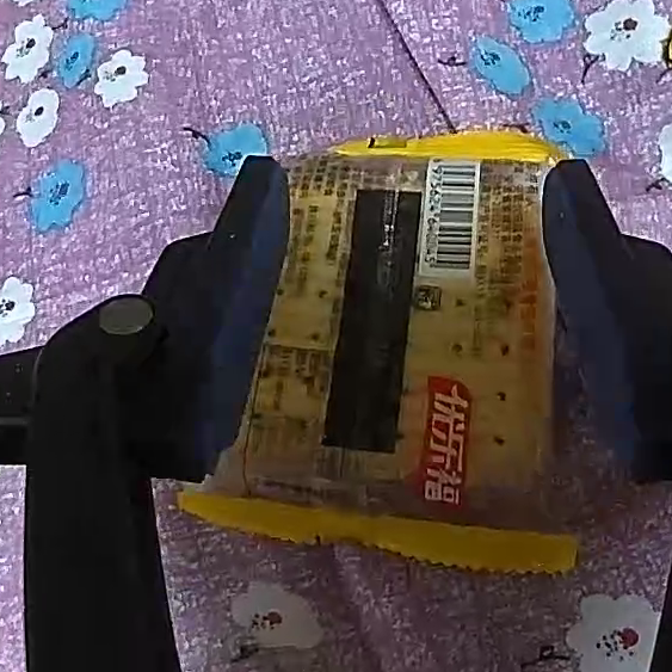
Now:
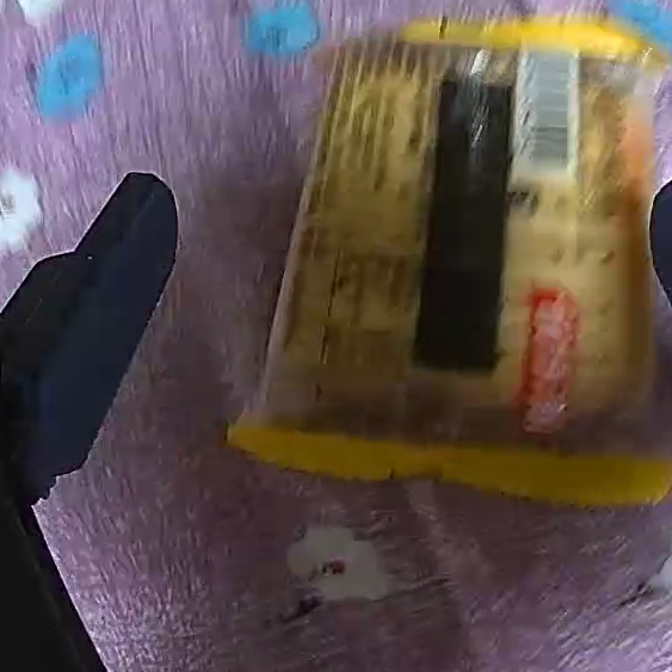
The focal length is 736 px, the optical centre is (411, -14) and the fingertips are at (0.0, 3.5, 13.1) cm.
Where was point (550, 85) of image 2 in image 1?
[456, 193]
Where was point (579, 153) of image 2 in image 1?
[480, 254]
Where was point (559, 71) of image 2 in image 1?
[464, 179]
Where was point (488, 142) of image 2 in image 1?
[397, 247]
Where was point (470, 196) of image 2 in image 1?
[380, 295]
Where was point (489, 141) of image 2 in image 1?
[398, 246]
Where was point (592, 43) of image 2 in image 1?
[497, 152]
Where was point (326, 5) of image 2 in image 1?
[275, 127]
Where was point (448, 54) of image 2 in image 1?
[364, 168]
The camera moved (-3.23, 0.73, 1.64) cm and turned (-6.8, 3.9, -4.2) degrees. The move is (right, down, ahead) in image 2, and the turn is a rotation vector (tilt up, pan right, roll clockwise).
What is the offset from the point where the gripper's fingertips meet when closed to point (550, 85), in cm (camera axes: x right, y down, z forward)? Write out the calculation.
Match in image 1: (456, 193)
Lens distortion: small
Without the rotation = (456, 193) rotated by (6.8, -3.9, 4.2) degrees = (394, 102)
Parallax in x = 394 - 550 = -156 px
Pixels from centre = 394 - 411 = -17 px
Depth = (focal length * move right - pixels from centre * move ahead) / parallax = (736 * (-3.23) - (-17) * 1.64) / (-156) = (-2377.28 - (-27.88)) / (-156) = -2349.4 / (-156) = 15.1 cm
Right of the camera = (x - centre x) * depth / focal length = (550 - 411) * 15.1 / 736 = 2.9 cm
Down from the camera = (y - centre y) * depth / focal length = (85 - (-14)) * 15.1 / 736 = 2.0 cm
From the fingertips = (right, down, depth) - fingertips = (2.9, 2.0, 15.1) - (0.0, 3.5, 13.1) = (2.9, -1.5, 2.0) cm
Between the fingers? no
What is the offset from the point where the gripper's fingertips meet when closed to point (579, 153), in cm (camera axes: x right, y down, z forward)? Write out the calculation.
Match in image 1: (480, 254)
Lens distortion: large, but it mostly cancels out here
Without the rotation = (480, 254) rotated by (6.8, -3.9, 4.2) degrees = (412, 160)
Parallax in x = 412 - 579 = -167 px
Pixels from centre = 412 - 411 = 1 px
Depth = (focal length * move right - pixels from centre * move ahead) / parallax = (736 * (-3.23) - 1 * 1.64) / (-167) = (-2377.28 - 1.64) / (-167) = -2378.92 / (-167) = 14.2 cm
Right of the camera ~ 3.4 cm
Down from the camera ~ 3.4 cm
From the fingertips = (right, down, depth) - fingertips = (3.4, 3.4, 14.2) - (0.0, 3.5, 13.1) = (3.4, -0.1, 1.1) cm
Between the fingers? maybe
